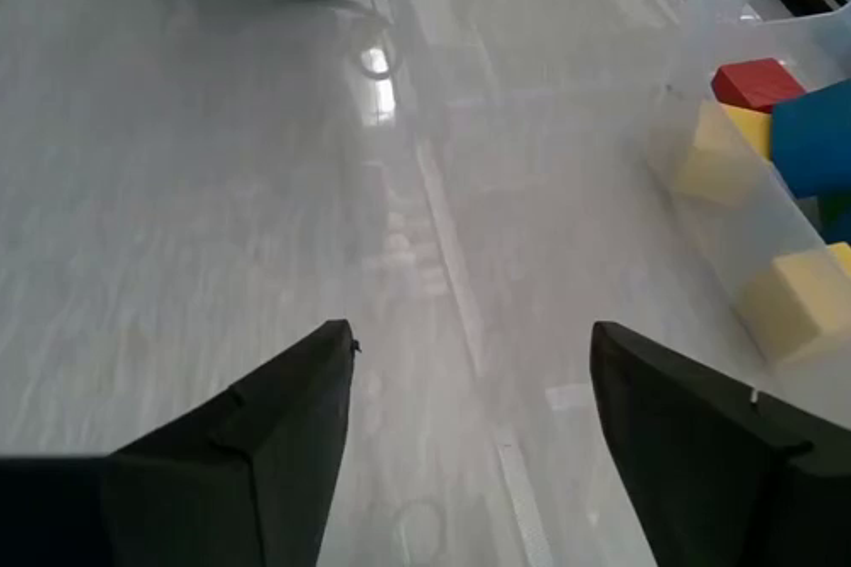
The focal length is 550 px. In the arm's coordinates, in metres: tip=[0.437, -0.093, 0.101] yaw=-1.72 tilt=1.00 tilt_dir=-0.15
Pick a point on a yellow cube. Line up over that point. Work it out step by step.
Yellow cube: at (802, 309)
Spot straight below the gripper: (442, 484)
Gap right in the image ≈ 0.120 m
Gap up in the image ≈ 0.046 m
Image right, in the arm's axes = (cos(yaw), sin(yaw)) = (cos(-1.72), sin(-1.72)) = (-0.149, -0.989)
Image up, in the arm's axes = (-sin(yaw), cos(yaw)) = (0.989, -0.149)
Move = gap right × image right + gap up × image up = 0.120 × (-0.149, -0.989) + 0.046 × (0.989, -0.149) = (0.028, -0.126) m
Goal = tip + move = (0.437, -0.093) + (0.028, -0.126) = (0.465, -0.219) m
Distance to move = √(0.028² + (-0.126)²) = 0.129 m
Lined up already (within 0.02 m)? 0.129 ≥ 0.02, so no
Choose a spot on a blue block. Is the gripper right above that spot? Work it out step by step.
Blue block: at (826, 131)
Spot straight below the gripper: (442, 484)
Gap right in the image ≈ 0.147 m
Gap up in the image ≈ 0.114 m
Image right, in the arm's axes = (cos(yaw), sin(yaw)) = (cos(-1.72), sin(-1.72)) = (-0.149, -0.989)
Image up, in the arm's axes = (-sin(yaw), cos(yaw)) = (0.989, -0.149)
Move = gap right × image right + gap up × image up = 0.147 × (-0.149, -0.989) + 0.114 × (0.989, -0.149) = (0.091, -0.162) m
Goal = tip + move = (0.437, -0.093) + (0.091, -0.162) = (0.528, -0.255) m
Distance to move = √(0.091² + (-0.162)²) = 0.186 m
Lined up (within 0.02 m)? 0.186 ≥ 0.02, so no
